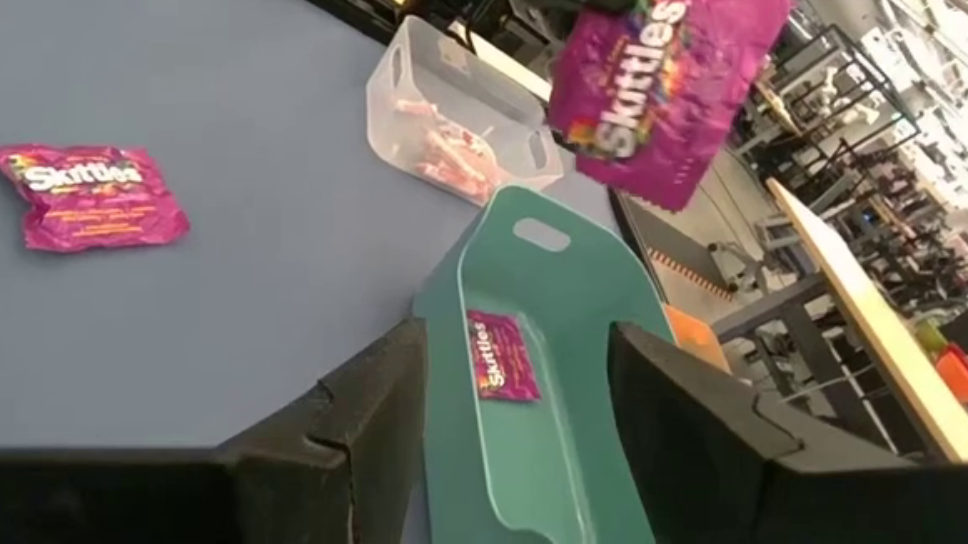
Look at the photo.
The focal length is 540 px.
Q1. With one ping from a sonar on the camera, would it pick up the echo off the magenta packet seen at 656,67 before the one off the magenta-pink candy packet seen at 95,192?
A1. yes

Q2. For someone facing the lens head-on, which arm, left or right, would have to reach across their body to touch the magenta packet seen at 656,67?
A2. right

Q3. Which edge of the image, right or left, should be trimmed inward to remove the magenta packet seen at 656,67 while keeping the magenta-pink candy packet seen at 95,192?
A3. right

